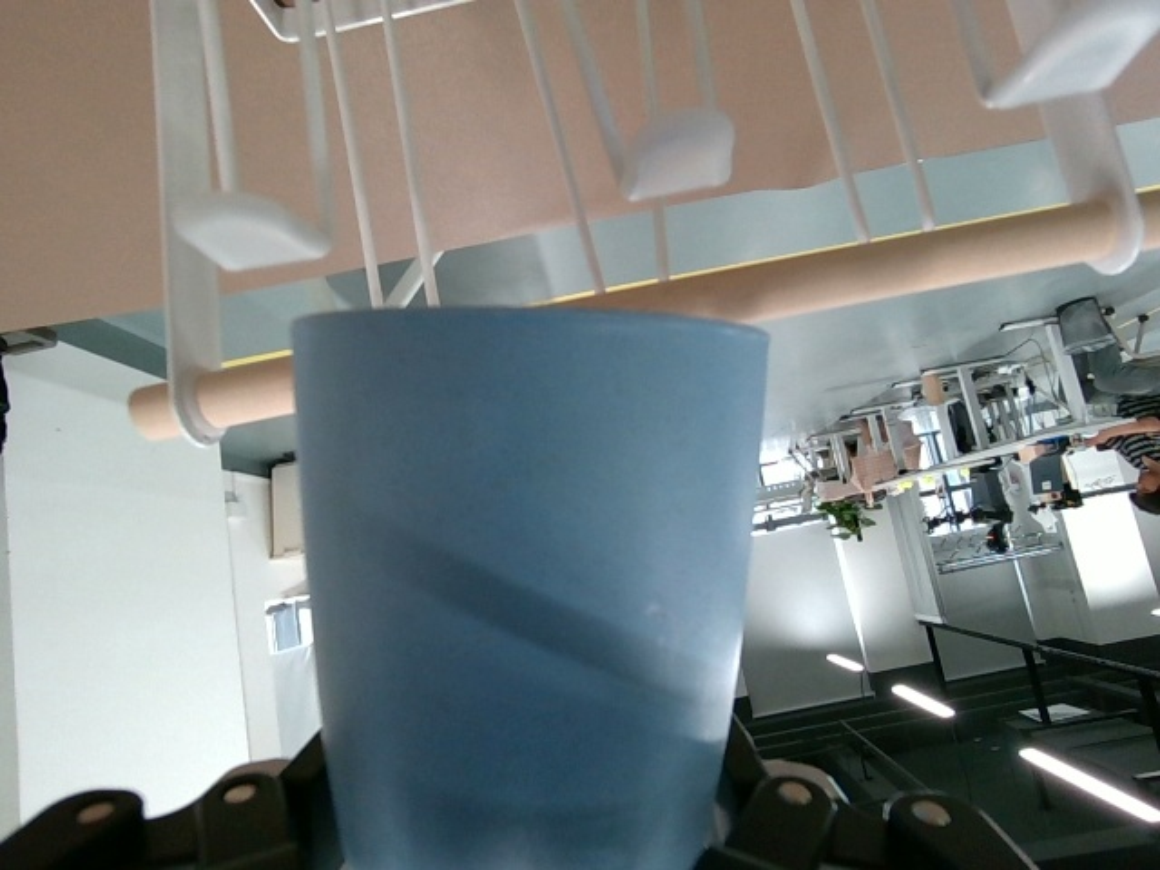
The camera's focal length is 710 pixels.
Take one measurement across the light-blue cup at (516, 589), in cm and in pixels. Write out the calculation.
Physical span ~ 6.2 cm
Edge pixels: (312, 589), (744, 589)
Apparent span = 744 - 312 = 432 px
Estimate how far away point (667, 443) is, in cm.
8.7
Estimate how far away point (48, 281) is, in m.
0.422
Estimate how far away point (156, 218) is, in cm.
37.9
